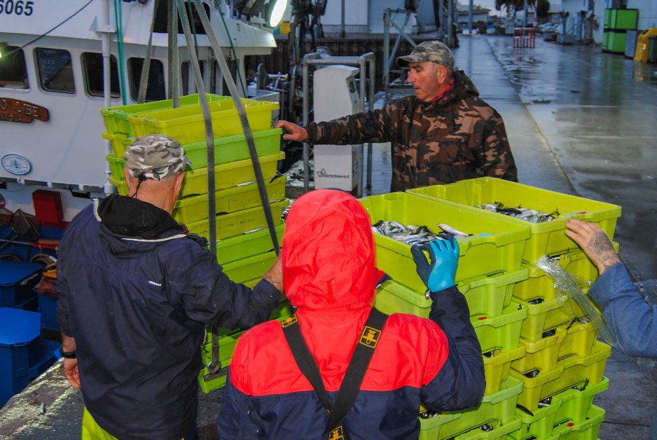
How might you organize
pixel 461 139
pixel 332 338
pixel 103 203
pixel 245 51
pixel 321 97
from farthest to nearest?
pixel 245 51
pixel 321 97
pixel 461 139
pixel 103 203
pixel 332 338

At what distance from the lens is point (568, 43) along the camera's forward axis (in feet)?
158

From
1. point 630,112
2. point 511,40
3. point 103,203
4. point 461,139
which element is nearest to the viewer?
point 103,203

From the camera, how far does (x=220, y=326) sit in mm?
2878

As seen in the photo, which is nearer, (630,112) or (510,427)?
(510,427)

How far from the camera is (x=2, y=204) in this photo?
9353 millimetres

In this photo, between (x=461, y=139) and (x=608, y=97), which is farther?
(x=608, y=97)

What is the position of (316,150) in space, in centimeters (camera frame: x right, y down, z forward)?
(-15, -88, 855)

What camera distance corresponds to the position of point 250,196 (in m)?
4.28

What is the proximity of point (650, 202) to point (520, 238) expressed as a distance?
7154 millimetres

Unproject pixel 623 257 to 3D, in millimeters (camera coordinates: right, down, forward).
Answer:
(3119, 397, 7086)

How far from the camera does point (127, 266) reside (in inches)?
108

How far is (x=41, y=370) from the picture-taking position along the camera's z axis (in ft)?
22.3

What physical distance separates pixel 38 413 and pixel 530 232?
11.2ft

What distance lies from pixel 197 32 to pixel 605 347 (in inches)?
262

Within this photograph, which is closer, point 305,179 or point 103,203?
point 103,203

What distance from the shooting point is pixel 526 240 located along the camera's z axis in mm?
2890

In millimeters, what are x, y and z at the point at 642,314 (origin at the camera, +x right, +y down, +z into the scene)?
(1078, 323, 2294)

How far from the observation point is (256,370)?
2.09 meters

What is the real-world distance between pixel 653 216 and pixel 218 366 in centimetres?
642

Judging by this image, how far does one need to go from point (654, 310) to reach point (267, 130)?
2567 millimetres

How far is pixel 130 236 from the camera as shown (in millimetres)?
2752

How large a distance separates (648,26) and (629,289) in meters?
34.2
